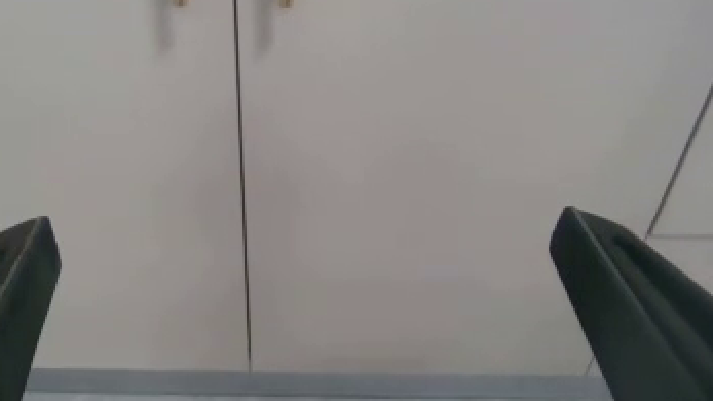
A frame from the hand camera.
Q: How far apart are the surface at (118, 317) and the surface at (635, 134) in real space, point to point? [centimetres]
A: 53.3 centimetres
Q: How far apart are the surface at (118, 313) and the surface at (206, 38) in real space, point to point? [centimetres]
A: 33.0 centimetres
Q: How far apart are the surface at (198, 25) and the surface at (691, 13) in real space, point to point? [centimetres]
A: 37.4 centimetres
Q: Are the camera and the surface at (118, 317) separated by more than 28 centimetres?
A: Yes
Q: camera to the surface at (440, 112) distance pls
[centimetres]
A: 57.6 centimetres
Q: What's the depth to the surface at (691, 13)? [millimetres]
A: 551 millimetres
